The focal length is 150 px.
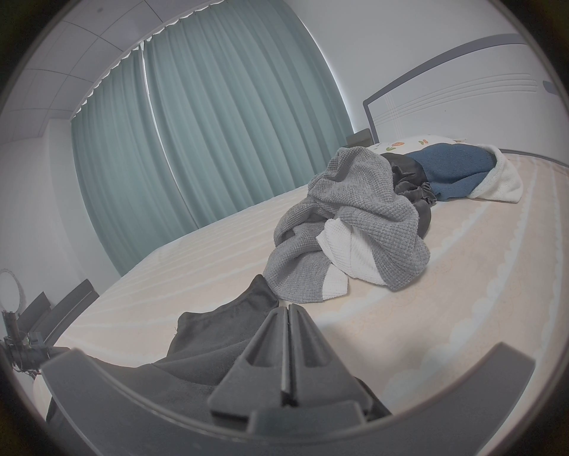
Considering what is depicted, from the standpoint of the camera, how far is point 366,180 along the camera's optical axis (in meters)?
0.165

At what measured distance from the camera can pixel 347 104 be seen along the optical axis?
3.556 feet

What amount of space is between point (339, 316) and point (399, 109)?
109.6 cm

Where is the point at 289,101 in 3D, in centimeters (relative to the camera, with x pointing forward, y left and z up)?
(110.8, -4.9, 110.2)

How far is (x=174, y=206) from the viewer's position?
1.283 metres

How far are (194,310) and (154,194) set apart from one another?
5.288 feet

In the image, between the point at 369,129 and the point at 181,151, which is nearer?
the point at 369,129

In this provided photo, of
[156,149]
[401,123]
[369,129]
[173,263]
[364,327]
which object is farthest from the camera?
[156,149]

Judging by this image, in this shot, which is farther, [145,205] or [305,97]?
[145,205]

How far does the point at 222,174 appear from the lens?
1245 millimetres

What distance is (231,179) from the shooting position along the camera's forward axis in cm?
126.6

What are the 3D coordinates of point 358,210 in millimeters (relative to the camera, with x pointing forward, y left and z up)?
(147, -76, 18)

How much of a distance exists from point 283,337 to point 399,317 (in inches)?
3.87

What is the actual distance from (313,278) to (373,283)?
6.3 cm

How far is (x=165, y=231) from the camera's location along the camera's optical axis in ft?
4.422

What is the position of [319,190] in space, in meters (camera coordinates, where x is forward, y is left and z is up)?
(0.214, -0.051, 0.053)

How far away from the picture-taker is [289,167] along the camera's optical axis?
1279 millimetres

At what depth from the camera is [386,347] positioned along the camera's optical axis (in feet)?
0.254

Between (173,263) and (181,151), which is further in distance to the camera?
(181,151)

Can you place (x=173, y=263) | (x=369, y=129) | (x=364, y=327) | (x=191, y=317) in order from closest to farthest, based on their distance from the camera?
(x=364, y=327), (x=191, y=317), (x=173, y=263), (x=369, y=129)

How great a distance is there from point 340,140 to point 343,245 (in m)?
1.497

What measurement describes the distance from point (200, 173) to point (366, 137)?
4.689 feet

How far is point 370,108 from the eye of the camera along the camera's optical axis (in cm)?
83.0
